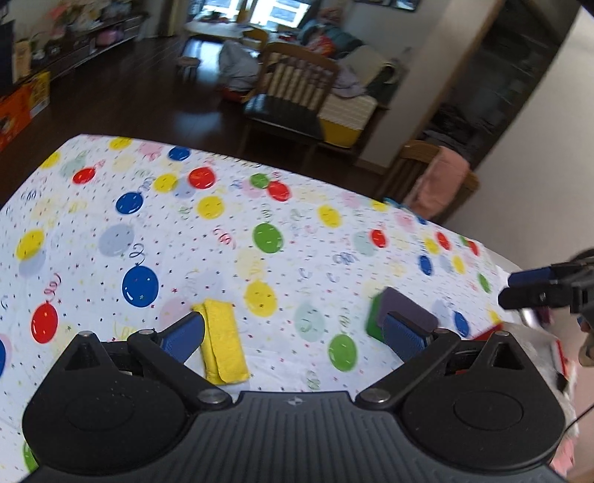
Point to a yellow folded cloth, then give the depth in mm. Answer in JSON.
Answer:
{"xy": [223, 342], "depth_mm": 260}

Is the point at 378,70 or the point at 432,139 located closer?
the point at 378,70

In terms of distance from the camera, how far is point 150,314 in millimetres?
266

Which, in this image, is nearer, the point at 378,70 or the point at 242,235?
the point at 242,235

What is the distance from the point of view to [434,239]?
0.548 metres

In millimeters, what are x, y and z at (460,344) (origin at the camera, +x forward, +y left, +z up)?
(84, -61, -36)

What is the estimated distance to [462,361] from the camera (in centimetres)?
7.8

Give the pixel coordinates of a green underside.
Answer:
(374, 321)

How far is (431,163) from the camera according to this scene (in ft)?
3.140

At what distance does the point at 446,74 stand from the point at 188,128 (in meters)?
1.932

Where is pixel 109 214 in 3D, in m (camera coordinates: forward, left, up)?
(0.316, 0.253, 0.045)

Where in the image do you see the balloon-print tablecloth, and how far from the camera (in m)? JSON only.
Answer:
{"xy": [156, 230], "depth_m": 0.331}

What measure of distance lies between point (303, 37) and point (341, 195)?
387.5 centimetres

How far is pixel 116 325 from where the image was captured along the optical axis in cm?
24.2

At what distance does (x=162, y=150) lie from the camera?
1.389ft

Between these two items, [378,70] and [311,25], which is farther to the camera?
[311,25]

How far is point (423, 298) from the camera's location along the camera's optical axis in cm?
42.9

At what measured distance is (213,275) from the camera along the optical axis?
325mm

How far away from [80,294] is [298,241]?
303 millimetres

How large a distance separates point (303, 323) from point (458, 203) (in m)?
1.075
